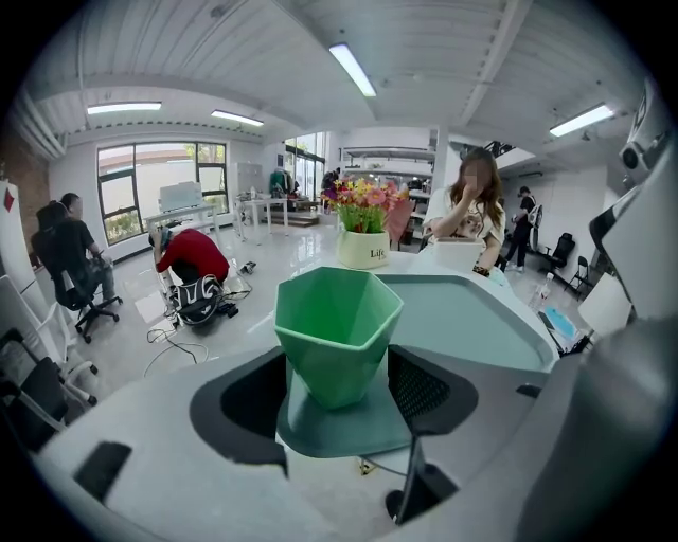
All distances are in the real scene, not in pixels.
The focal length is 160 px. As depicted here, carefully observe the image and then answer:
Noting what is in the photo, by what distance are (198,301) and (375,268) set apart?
3.447 feet

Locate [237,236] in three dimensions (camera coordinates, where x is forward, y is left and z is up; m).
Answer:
(2.960, 2.098, 0.698)

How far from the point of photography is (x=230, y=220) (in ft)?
12.809

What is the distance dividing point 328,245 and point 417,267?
2.391 meters

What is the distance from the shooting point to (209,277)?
38.83 inches

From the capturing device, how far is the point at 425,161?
2798 mm

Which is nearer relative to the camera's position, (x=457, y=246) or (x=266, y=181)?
(x=457, y=246)

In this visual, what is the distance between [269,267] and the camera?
5.947ft

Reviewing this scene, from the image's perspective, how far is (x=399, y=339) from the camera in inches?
6.61

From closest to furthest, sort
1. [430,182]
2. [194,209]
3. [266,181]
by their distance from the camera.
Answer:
[194,209] → [430,182] → [266,181]

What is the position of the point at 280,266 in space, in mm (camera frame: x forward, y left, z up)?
(1864, 712, 48)

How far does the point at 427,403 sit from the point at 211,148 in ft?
18.304

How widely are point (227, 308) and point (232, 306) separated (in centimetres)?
4.4

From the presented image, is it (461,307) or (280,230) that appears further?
(280,230)

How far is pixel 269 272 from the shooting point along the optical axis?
169.8cm

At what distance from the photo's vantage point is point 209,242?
3.582ft

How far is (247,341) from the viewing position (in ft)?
2.874

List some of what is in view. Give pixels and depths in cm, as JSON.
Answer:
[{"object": "cup", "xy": [337, 328], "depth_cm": 10.8}]
